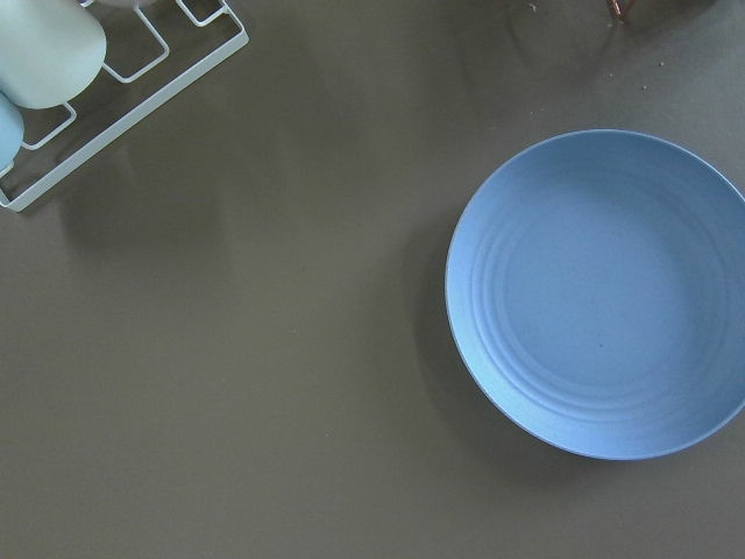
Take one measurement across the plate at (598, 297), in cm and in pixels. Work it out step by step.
Physical size: about 22.4 cm
Edge pixels: (594, 129), (594, 457)
Apparent size = 457 - 129 = 328 px
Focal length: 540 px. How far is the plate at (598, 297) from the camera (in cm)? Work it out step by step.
Distance = focal length * physical size / apparent size = 540 * 22.4 / 328 = 36.9 cm
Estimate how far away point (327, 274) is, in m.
0.40
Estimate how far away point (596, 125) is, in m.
0.41
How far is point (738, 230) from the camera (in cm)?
37.4
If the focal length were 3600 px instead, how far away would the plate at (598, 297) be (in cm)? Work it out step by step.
Distance = focal length * physical size / apparent size = 3600 * 22.4 / 328 = 245.9 cm
